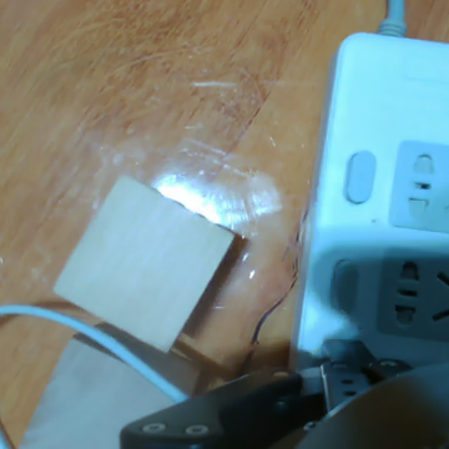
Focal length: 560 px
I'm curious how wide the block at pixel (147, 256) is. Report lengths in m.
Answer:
0.05 m
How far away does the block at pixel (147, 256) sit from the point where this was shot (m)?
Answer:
0.20 m
